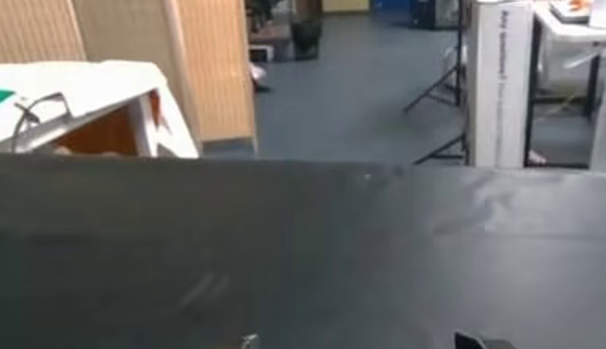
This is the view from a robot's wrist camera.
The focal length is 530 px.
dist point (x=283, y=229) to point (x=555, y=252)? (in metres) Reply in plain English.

It comes to 0.23 m.

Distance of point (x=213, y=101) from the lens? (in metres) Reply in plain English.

About 2.82 m.

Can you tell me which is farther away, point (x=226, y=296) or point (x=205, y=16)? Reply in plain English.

Probably point (x=205, y=16).

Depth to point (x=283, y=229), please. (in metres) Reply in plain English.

Looks like 0.48 m.

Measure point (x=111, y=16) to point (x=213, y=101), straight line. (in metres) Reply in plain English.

Somewhere around 0.64 m.

